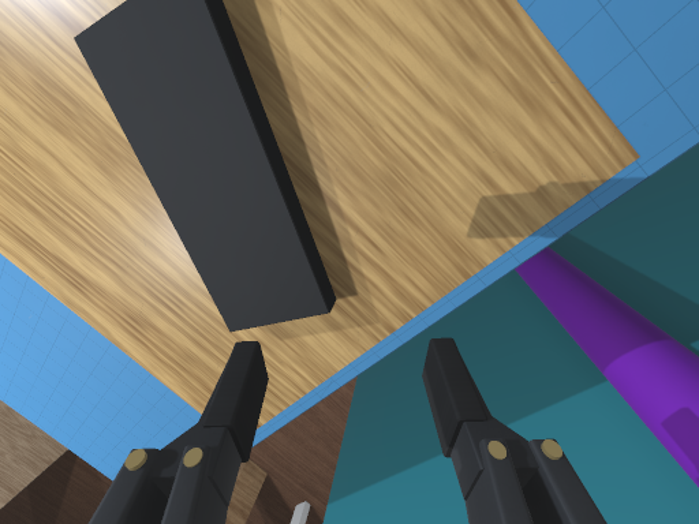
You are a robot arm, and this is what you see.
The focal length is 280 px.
What's the depth of the box at (210, 156) in this frame? Roughly is fine. 0.19 m
Depth to the spot at (253, 22), please. Roughly is fine. 0.18 m
What's the range from the camera to the spot at (426, 165)? Roughly is fine. 0.19 m
Depth reading at the spot at (261, 269)? Roughly is fine. 0.22 m
Please compare the spot at (549, 120) and the spot at (655, 523) and say which is nearer to the camera. the spot at (549, 120)
How far is the spot at (426, 165) located from the box at (210, 156)? Roughly is fine. 0.14 m
how far away is the spot at (445, 119) from the spot at (141, 347)
Roughly is fine. 0.37 m
Check whether the spot at (141, 347) lies at a greater depth than the spot at (445, 119). yes
